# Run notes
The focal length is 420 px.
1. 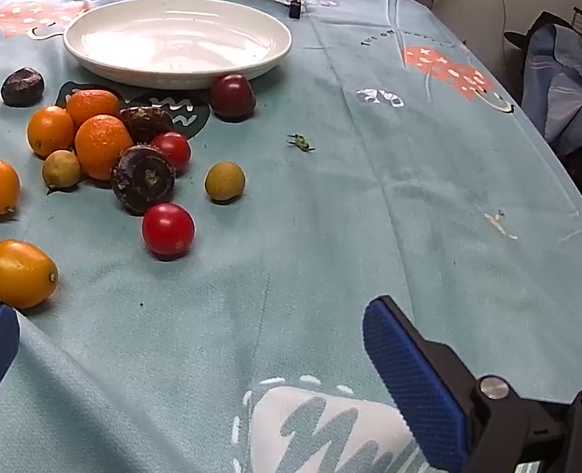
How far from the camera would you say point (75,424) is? 139 mm
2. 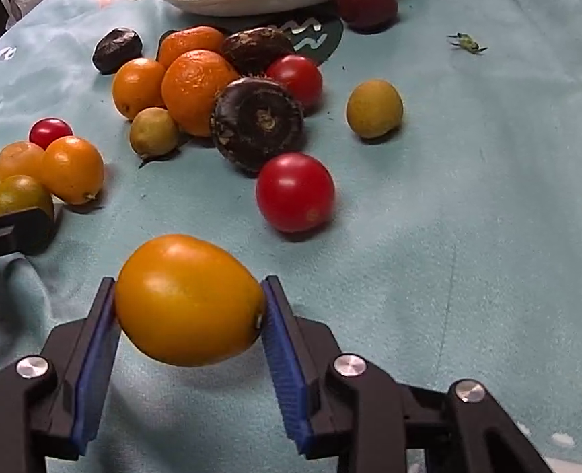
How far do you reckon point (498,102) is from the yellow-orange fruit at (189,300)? 170 mm
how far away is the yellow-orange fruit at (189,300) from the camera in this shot 100 mm
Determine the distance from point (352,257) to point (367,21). 166 mm
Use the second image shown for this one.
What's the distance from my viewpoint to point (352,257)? 150 mm
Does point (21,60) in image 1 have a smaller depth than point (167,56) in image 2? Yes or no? no
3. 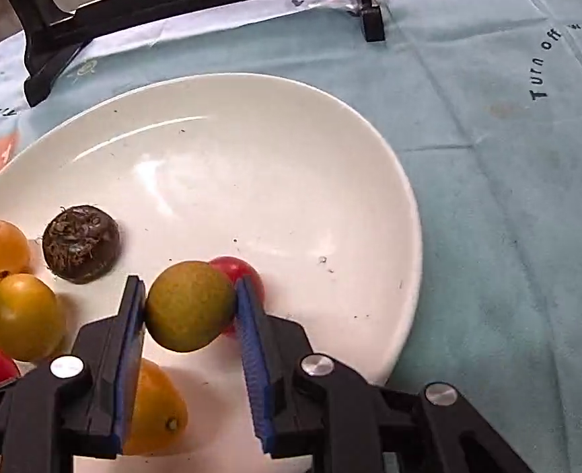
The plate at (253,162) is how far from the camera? 229 mm
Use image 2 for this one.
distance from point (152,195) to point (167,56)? 100 mm
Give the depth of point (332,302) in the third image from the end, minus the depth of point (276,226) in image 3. 32 mm
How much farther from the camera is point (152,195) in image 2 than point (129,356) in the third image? 107 mm
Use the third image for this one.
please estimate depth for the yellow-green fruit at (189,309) 110 mm
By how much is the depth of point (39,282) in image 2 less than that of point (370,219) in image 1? 117 mm
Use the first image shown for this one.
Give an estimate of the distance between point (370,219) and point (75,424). 220 mm
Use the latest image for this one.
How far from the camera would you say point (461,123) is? 224 mm
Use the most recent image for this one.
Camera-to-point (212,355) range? 164 mm
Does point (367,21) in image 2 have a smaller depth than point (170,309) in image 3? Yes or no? no
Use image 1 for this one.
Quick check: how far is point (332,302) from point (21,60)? 419 mm
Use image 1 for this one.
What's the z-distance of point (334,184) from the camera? 306 mm
